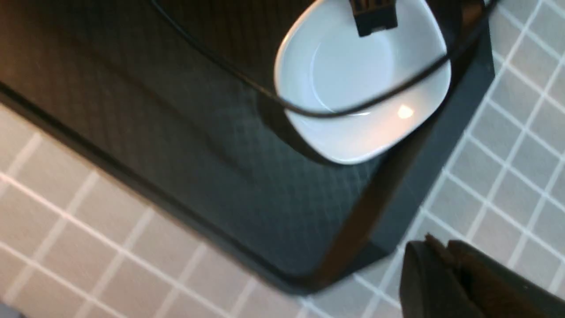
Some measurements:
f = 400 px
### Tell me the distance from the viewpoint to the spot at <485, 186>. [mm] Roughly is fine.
~364 mm

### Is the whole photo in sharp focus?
No, it is partly blurry.

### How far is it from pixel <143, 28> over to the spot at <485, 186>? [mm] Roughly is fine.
~319 mm

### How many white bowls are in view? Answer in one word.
One

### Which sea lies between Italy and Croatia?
The Adriatic Sea lies between Italy and Croatia.

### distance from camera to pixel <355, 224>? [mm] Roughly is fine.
~326 mm

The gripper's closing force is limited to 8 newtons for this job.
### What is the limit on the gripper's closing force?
The closing force is limited to 8 newtons.

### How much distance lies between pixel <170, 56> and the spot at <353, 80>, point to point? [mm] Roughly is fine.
~147 mm

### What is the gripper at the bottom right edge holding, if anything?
Nothing visible

